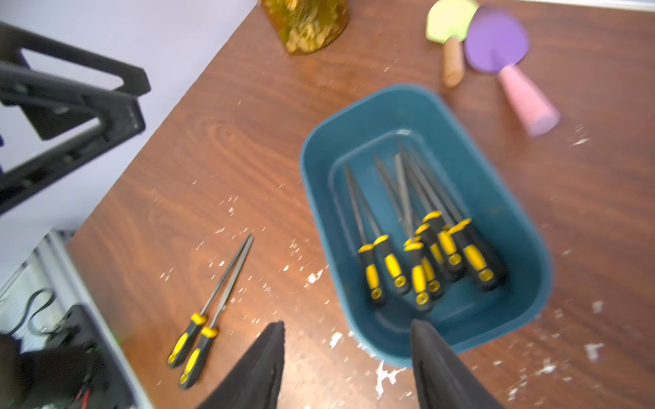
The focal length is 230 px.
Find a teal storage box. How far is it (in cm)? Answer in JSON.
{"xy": [403, 112], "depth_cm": 28.1}
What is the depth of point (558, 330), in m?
0.204
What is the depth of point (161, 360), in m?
0.306
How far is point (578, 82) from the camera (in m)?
0.278
